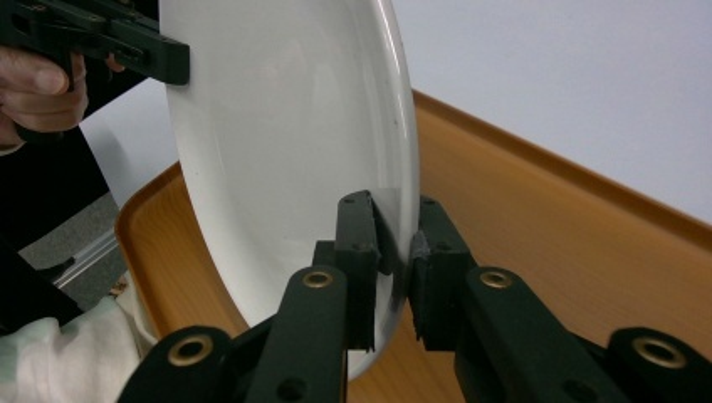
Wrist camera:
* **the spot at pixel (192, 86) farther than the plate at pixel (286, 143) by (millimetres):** 52
